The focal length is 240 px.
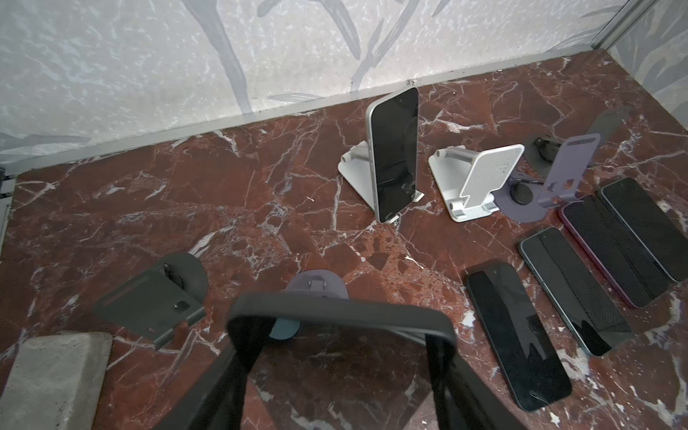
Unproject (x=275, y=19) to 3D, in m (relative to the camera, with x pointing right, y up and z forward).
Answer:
(-0.093, 0.251, 0.332)

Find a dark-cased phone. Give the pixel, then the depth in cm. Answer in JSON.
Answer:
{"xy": [517, 333], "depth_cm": 29.6}

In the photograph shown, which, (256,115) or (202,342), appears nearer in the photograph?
(202,342)

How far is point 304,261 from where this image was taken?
1.058 feet

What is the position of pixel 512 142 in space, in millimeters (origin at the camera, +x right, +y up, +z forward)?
(295, 116, 419)

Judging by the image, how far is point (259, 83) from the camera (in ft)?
1.313

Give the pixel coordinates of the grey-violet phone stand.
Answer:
[316,285]

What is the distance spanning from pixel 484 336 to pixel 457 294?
0.173 feet

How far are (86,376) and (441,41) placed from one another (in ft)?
2.165

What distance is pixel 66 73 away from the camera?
30.6cm

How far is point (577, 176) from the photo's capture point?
1.033 ft

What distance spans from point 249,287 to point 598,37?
34.88 inches

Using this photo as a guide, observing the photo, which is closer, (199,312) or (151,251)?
(199,312)

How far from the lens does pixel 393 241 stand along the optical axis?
339 mm

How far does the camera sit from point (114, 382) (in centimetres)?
26.3

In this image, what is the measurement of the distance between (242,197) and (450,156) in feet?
1.037

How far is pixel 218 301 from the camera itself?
299 millimetres

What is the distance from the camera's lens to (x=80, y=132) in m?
0.372

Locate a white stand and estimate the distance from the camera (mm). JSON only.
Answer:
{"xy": [353, 175], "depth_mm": 365}

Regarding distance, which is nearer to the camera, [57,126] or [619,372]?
[619,372]
